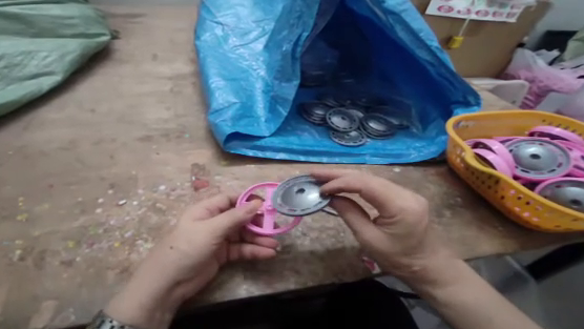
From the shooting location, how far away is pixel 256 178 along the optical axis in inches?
17.87

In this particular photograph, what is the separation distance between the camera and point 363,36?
679 millimetres

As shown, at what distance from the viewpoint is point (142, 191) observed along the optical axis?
0.407 m

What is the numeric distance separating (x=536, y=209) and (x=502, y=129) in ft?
0.648

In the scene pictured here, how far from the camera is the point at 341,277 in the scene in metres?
0.362

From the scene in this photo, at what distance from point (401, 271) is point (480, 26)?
3.745 feet

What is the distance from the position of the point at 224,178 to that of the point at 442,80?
1.260 feet

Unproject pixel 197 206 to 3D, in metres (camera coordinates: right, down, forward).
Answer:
(-0.090, 0.051, 0.320)

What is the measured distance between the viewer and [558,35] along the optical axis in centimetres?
192.3

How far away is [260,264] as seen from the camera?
35.7 cm

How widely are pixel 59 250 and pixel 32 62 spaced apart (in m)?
0.439

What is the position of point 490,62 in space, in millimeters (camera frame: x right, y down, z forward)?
(689, -477, 1177)

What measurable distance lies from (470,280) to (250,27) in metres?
0.640

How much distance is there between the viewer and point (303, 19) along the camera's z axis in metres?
0.417

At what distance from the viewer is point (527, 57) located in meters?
1.187

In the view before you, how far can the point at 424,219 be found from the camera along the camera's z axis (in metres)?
0.276

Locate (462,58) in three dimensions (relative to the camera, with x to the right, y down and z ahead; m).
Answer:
(0.575, -0.481, 1.133)

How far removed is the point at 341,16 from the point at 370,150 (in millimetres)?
437
